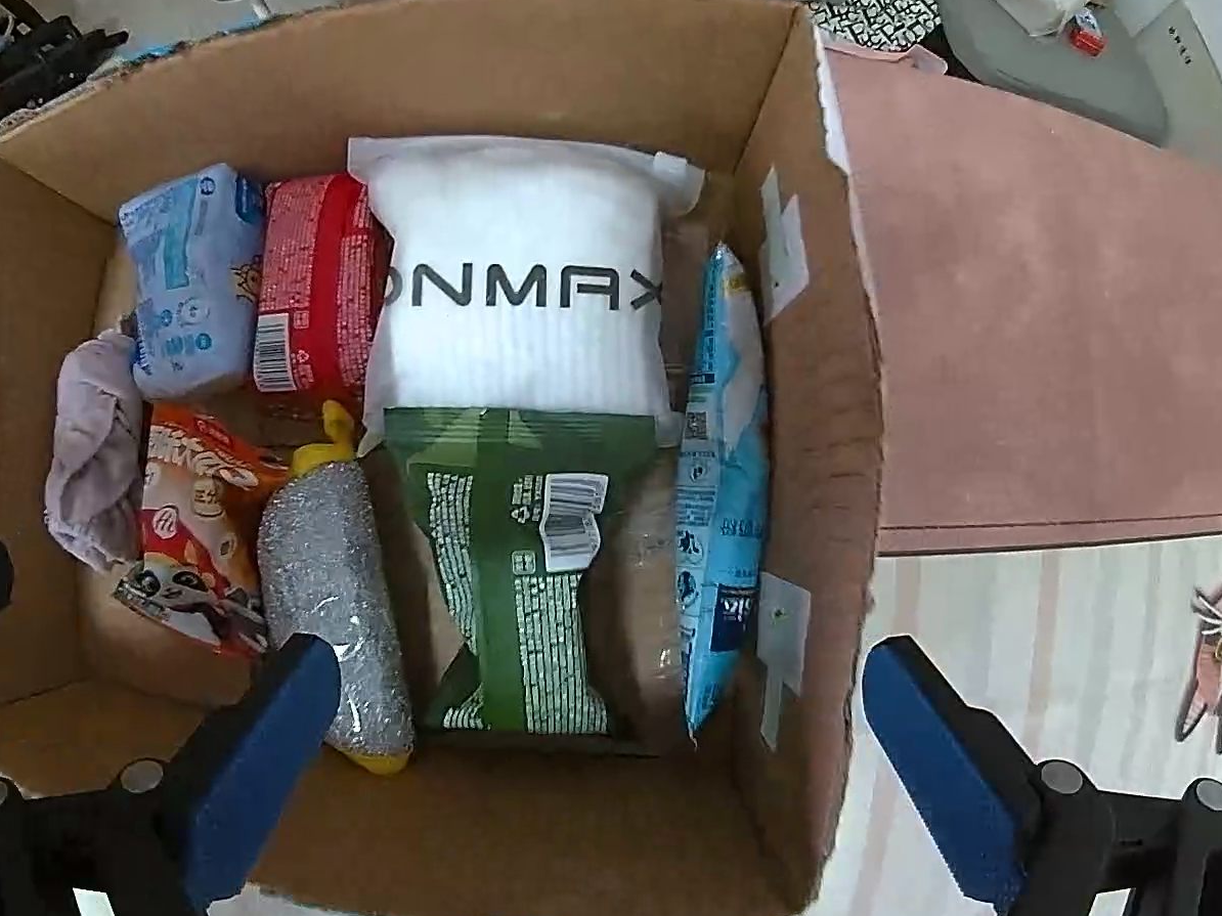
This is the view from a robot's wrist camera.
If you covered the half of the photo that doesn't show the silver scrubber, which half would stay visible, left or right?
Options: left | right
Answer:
left
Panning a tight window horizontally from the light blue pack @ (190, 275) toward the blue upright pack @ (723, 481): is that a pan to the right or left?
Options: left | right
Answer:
right
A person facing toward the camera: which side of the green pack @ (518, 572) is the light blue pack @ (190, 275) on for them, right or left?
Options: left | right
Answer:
right
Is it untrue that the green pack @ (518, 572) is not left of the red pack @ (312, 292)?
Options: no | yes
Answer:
no
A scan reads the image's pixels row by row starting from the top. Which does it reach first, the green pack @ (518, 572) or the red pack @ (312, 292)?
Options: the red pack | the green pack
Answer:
the red pack
